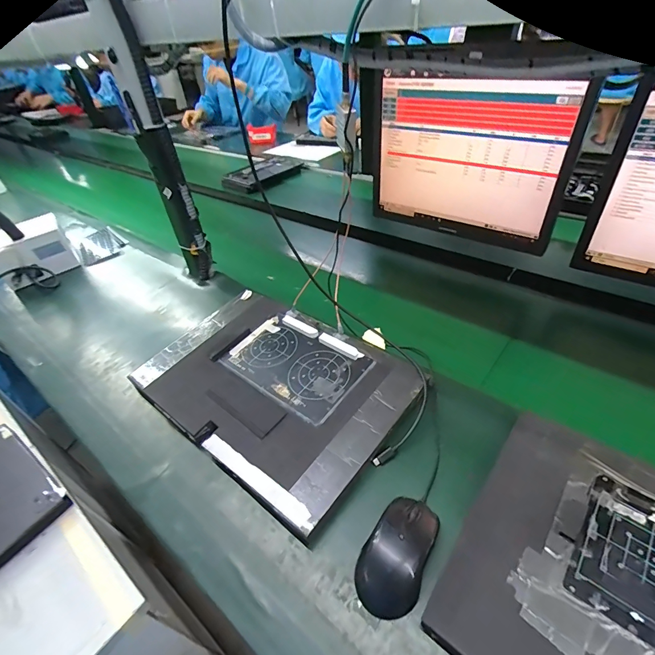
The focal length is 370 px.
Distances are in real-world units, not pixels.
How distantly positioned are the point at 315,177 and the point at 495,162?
774mm

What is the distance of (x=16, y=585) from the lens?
497 millimetres

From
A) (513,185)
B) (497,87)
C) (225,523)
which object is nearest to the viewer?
(225,523)

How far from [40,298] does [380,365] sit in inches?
28.94

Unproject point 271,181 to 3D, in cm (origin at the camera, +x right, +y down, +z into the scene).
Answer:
(-17.7, -46.4, 117.7)

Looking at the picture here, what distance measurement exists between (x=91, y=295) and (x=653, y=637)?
0.940m

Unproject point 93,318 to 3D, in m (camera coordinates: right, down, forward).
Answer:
(-0.458, -0.018, 0.721)

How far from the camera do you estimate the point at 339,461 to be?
433mm

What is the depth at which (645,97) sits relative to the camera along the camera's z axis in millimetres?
460

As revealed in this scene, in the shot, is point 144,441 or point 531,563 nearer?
point 531,563

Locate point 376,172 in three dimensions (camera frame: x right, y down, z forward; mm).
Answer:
(103, -323, 769)

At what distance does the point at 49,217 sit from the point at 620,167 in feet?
3.514

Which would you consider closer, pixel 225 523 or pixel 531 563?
pixel 531 563

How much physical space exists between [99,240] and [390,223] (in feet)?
2.474

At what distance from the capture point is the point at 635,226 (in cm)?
54.9

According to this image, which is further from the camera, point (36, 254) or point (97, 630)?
point (36, 254)

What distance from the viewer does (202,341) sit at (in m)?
0.611

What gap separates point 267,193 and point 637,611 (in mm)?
1196

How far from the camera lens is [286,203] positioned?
1258 millimetres

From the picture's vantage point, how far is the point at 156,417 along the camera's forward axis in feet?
1.759

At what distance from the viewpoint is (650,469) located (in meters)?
0.391

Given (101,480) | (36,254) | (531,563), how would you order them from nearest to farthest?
(531,563)
(36,254)
(101,480)

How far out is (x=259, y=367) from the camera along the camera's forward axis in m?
0.551
